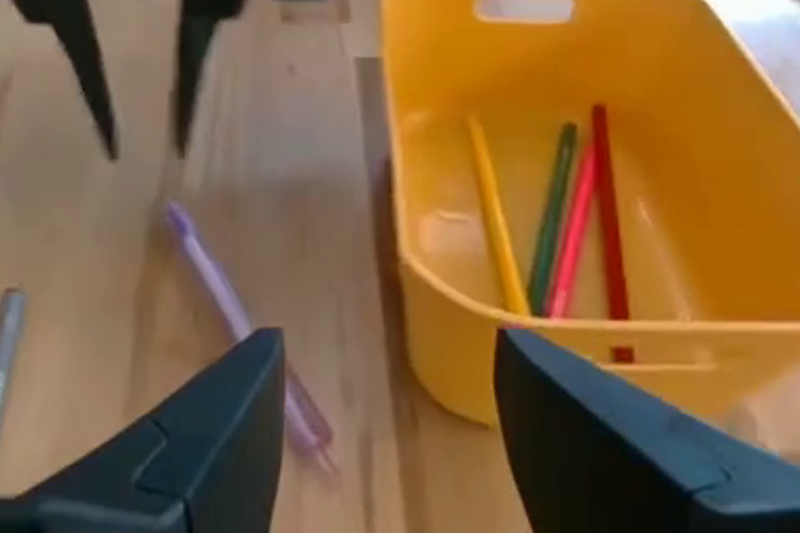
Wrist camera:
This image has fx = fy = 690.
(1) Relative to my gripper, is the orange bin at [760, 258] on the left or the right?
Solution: Right.
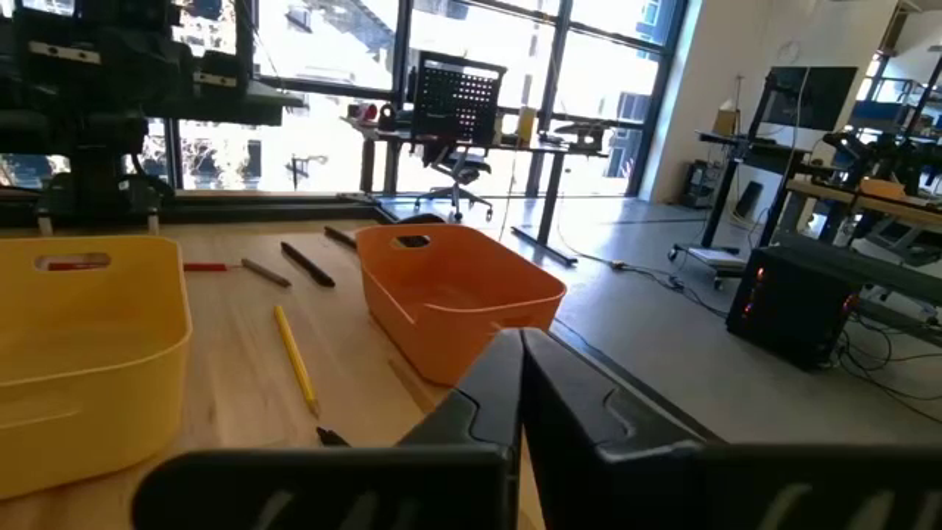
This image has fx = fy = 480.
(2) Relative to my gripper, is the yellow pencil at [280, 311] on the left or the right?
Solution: Left.
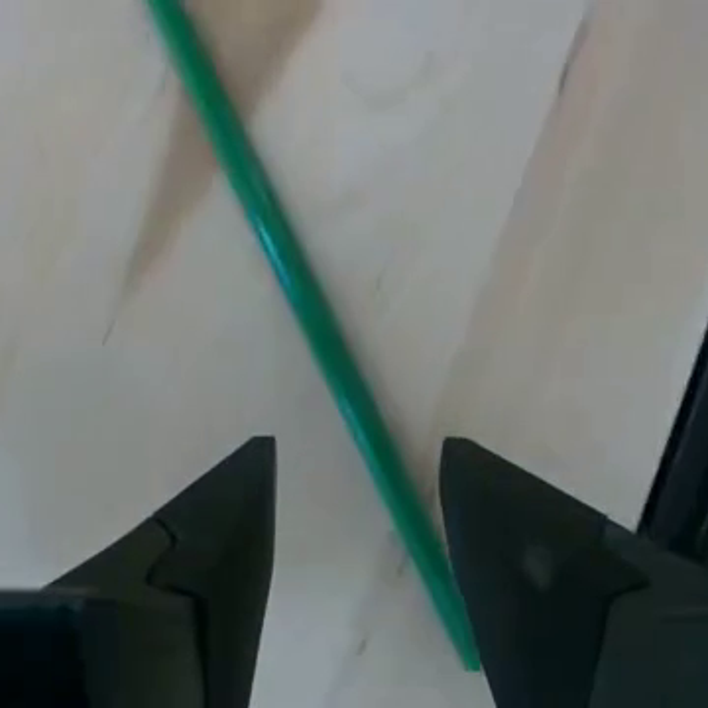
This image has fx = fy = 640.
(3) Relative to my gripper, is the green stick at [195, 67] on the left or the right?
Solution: Left.
